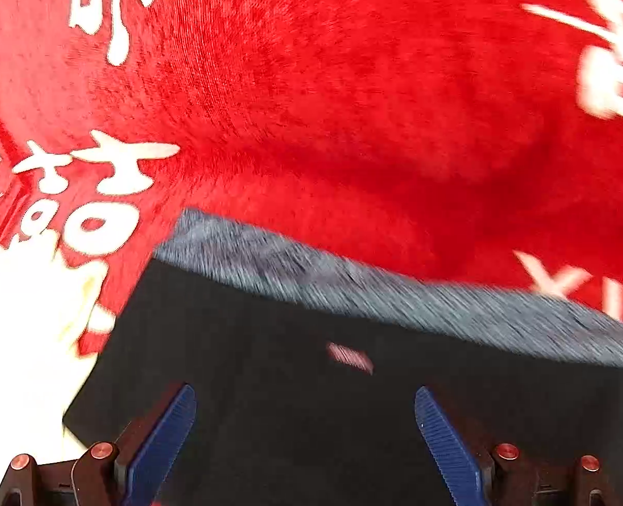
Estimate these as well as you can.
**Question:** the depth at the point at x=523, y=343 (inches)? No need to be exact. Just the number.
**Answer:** 6

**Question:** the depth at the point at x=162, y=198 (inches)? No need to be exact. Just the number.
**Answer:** 11

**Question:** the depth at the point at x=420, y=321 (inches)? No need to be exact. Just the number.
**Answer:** 7

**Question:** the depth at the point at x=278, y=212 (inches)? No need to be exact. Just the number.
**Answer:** 9

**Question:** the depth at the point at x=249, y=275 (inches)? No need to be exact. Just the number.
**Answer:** 8

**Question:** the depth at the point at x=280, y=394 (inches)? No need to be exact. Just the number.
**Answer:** 6

